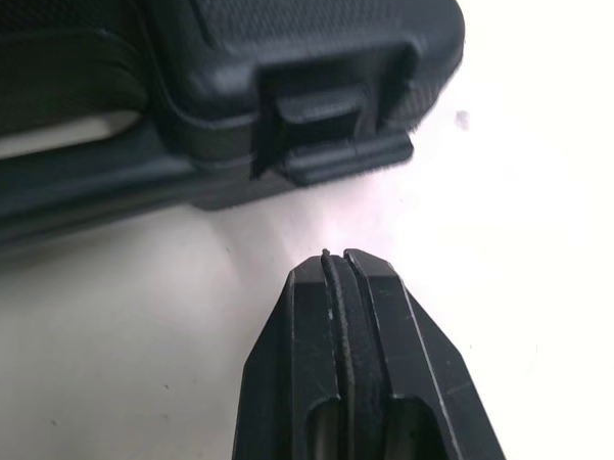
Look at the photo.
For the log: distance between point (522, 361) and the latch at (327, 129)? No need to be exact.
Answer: 10 centimeters
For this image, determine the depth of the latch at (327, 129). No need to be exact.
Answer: 8 centimeters
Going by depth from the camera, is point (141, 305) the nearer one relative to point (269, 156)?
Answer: no
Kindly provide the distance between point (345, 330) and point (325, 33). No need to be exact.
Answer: 5 centimeters
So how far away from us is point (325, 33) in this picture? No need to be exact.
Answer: 7 centimeters
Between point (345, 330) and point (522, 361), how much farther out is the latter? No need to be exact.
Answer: 6 centimeters
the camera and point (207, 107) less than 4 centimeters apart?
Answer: no
